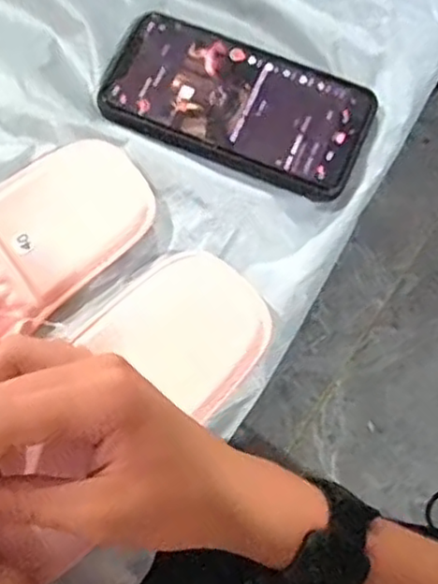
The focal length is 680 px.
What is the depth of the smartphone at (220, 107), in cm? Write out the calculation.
Edge pixels: (113, 57), (361, 153)
Real span parallel to the image plane ≈ 16.3 cm
Span in the image = √((361 − 113)² + (153 − 57)²) = 266 px
Depth = focal length × real span / span in the image = 680 × 16.3 / 266 = 41.7 cm
